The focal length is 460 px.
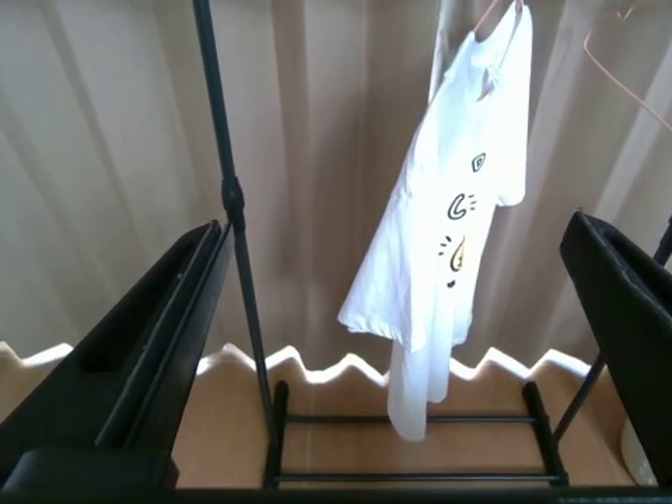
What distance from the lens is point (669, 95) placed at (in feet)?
2.83

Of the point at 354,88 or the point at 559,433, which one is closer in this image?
the point at 354,88

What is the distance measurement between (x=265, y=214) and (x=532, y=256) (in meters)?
0.71

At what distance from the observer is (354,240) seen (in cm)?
116.1

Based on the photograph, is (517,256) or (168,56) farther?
(517,256)

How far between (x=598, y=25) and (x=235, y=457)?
1.34m

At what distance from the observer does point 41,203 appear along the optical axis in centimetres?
111.8

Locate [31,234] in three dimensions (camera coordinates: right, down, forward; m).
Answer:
(-0.765, -0.044, 1.188)

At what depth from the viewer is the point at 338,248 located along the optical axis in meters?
1.17

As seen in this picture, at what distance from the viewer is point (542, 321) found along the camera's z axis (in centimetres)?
133.9

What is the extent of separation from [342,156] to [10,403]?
50.66 inches

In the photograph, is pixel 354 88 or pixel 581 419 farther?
pixel 581 419

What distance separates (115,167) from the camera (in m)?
1.03

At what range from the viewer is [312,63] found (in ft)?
2.85

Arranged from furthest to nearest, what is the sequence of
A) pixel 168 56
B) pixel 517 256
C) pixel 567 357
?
pixel 567 357 → pixel 517 256 → pixel 168 56

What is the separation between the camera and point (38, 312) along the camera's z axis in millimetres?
1395

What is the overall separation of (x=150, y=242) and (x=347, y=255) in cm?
50.2

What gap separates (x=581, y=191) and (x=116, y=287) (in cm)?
124.6

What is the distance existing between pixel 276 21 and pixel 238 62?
0.11 m

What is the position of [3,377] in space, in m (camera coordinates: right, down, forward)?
(-1.063, 0.402, 1.513)

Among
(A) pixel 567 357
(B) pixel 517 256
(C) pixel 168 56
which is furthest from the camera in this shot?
(A) pixel 567 357

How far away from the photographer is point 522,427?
1334mm

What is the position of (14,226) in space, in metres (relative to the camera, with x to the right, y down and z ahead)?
(-0.793, -0.064, 1.169)
